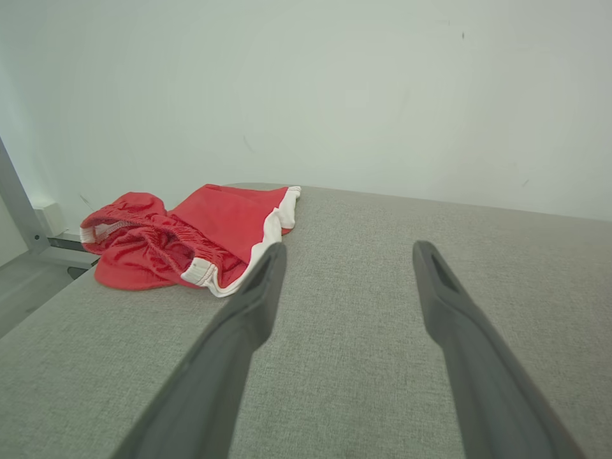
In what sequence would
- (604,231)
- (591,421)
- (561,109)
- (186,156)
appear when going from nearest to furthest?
1. (591,421)
2. (604,231)
3. (561,109)
4. (186,156)

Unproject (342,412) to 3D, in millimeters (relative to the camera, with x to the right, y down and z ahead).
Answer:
(23, 118, 189)

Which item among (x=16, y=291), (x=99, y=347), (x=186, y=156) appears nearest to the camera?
(x=99, y=347)

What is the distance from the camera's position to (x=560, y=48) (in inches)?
18.25

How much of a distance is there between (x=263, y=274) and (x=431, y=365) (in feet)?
0.570

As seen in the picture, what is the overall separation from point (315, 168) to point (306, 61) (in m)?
0.199

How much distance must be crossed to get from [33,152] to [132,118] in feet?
1.009

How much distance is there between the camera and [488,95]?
0.521m

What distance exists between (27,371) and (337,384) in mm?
228

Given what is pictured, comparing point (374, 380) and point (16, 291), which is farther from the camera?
point (16, 291)

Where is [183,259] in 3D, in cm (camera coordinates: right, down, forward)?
(-11.2, 2.8, 30.1)

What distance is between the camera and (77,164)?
794 mm

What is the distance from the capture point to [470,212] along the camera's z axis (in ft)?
1.344

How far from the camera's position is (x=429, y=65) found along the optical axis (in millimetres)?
528

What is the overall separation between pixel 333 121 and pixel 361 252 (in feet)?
1.221

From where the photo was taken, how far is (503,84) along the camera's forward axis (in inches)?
20.00

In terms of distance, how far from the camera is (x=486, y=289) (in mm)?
264

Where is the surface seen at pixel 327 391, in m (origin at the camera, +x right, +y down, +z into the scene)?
(0.015, 0.109, 0.201)

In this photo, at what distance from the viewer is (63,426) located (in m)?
0.197

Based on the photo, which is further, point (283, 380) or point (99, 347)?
point (99, 347)

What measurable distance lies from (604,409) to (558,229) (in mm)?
276

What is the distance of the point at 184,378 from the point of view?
2.48 inches

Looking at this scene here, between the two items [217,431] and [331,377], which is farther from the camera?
[331,377]
